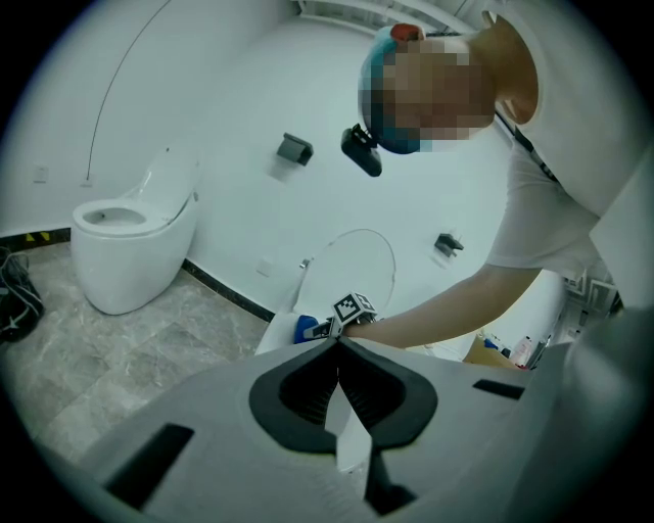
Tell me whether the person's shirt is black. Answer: no, it's white
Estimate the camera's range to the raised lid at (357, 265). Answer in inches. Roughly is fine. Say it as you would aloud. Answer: Twenty-four inches
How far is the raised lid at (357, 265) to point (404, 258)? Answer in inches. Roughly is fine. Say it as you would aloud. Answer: Nineteen inches
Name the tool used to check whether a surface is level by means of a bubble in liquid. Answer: spirit level
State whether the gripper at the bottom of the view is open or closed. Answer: The gripper looks closed, with its black jaws meeting at the tips.
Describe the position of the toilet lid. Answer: raised
